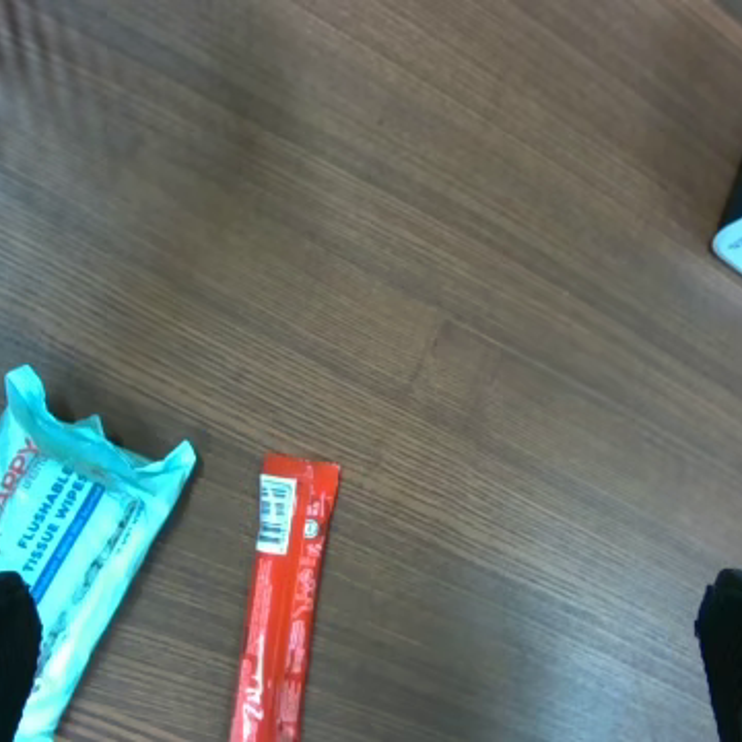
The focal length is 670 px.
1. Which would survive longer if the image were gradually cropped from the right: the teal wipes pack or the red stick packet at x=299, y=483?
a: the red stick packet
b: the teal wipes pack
b
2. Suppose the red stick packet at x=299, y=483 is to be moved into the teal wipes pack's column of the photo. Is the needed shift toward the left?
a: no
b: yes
b
